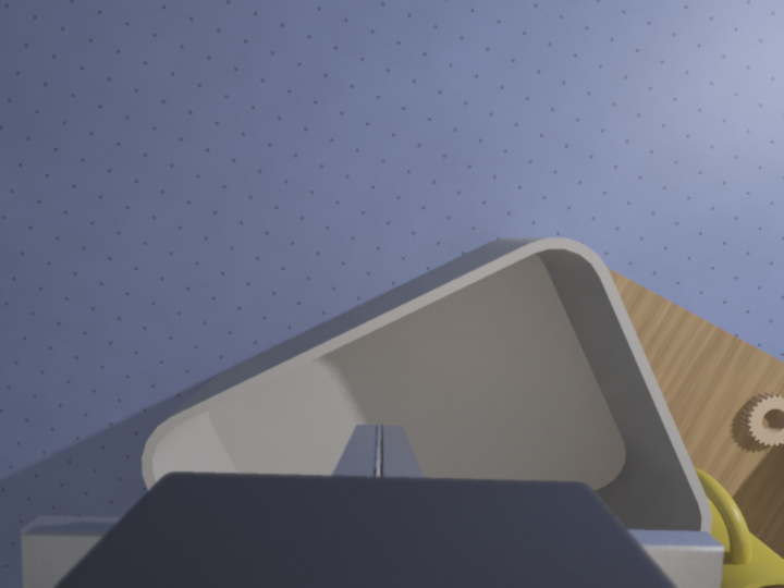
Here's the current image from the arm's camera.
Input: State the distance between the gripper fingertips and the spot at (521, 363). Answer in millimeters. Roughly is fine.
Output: Estimated at 191 mm.
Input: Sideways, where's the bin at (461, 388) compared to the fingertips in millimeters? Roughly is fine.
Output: Looks like 52 mm right.
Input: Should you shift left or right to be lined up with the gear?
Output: I'd say right.
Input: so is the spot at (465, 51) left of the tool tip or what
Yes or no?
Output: No.
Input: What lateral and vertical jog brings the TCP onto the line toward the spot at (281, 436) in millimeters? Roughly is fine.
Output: 67 mm left and 64 mm down should do it.
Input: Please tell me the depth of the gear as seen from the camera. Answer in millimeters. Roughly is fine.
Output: 335 mm, roughly.
